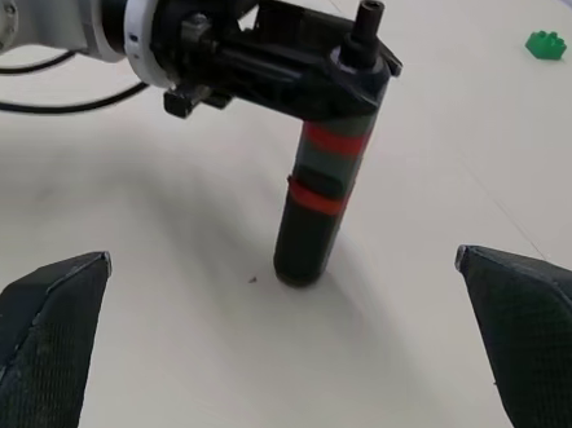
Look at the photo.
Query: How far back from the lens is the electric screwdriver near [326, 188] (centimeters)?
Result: 25.1 centimeters
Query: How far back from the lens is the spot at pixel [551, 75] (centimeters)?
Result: 58.3 centimeters
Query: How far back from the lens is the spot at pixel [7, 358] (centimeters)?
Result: 5.8 centimeters
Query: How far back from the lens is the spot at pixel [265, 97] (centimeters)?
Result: 21.5 centimeters
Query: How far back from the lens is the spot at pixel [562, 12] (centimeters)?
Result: 71.7 centimeters
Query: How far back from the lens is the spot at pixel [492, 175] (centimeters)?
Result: 43.7 centimeters
